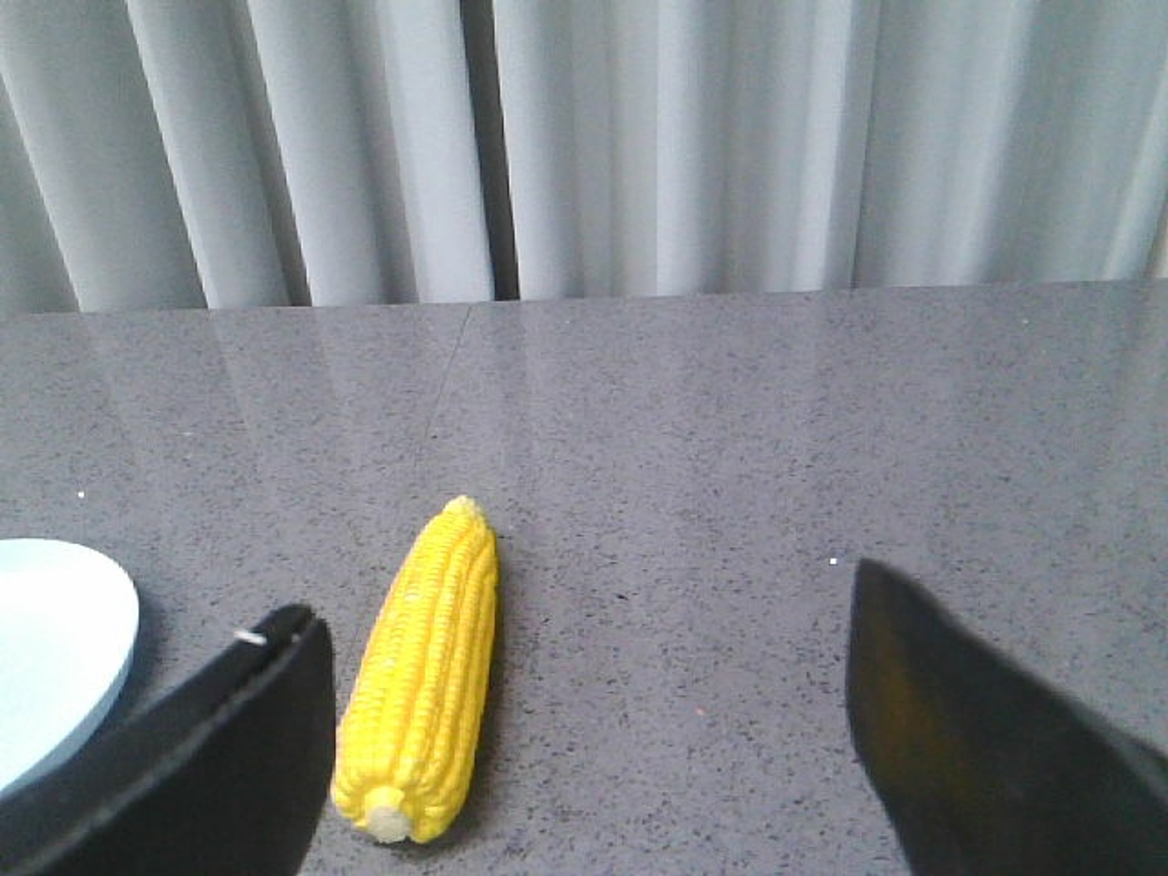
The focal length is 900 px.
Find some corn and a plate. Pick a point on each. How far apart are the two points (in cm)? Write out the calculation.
Corn: pixel (407, 734), depth ≈ 31.1 cm
Plate: pixel (66, 597), depth ≈ 44.1 cm
Offset in the image plane ≈ 19.1 cm
Depth offset = 44.1 - 31.1 = 13.0 cm
Total distance = √(offset in the image plane² + depth offset²) = √(19.1² + 13.0²) = 23.1 cm
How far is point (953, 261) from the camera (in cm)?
73.3
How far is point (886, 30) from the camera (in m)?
0.650
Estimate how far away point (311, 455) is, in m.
0.555
